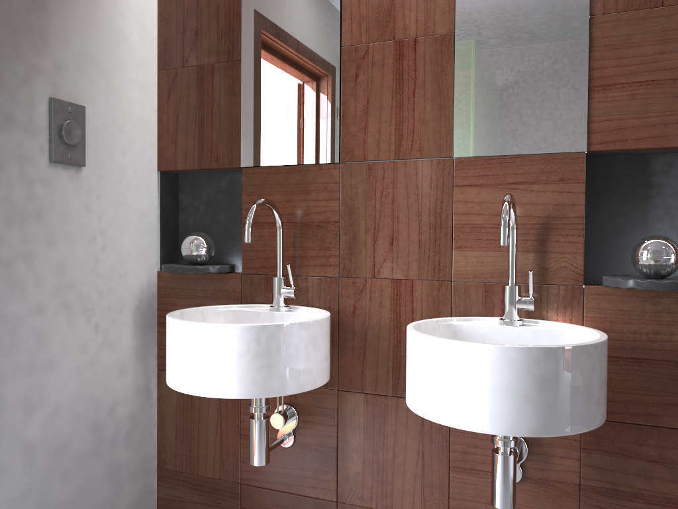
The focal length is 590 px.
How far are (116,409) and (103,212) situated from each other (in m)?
0.58

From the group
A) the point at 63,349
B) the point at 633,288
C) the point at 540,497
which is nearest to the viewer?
the point at 633,288

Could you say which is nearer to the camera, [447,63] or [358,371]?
[447,63]

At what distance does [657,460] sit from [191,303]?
132 centimetres

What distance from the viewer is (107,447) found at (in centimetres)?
169

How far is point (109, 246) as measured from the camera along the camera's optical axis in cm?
169

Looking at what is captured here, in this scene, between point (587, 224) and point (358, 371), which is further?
point (358, 371)

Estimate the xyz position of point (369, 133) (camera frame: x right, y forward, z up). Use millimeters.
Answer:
(82, 1598, 329)

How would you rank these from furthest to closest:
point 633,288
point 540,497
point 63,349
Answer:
1. point 63,349
2. point 540,497
3. point 633,288

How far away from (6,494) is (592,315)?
4.77 feet

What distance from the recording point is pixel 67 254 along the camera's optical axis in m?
1.55

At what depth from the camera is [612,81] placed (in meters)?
1.37

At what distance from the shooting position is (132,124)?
1.77 m

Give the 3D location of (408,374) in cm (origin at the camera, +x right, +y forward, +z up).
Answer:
(15, 125, -26)

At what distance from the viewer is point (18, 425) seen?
56.1 inches

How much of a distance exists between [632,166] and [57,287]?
1492 mm

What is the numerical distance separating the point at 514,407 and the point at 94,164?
1261mm

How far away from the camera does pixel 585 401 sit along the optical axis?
110cm

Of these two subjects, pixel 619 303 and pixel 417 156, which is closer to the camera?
pixel 619 303

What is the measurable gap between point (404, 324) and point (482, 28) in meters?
0.78

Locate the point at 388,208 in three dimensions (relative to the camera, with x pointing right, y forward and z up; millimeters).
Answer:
(133, 1583, 124)

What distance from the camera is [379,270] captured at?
1.60m

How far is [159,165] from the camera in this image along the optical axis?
1.87 metres
